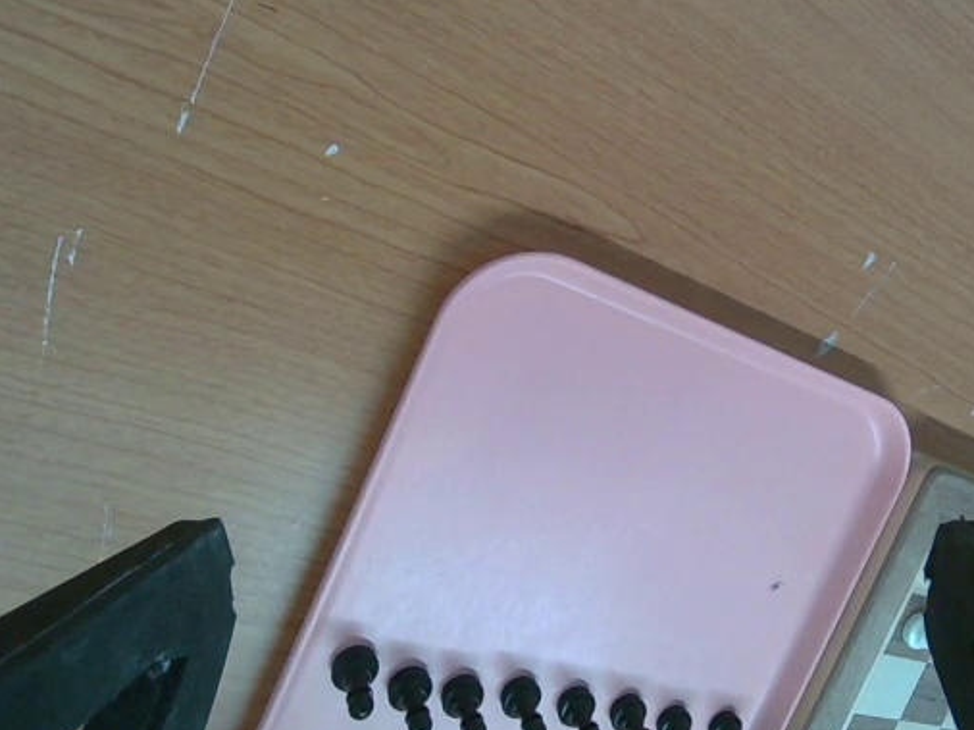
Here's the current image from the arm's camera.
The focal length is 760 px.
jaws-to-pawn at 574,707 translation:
1 millimeter to the left, 196 millimeters down, 125 millimeters forward
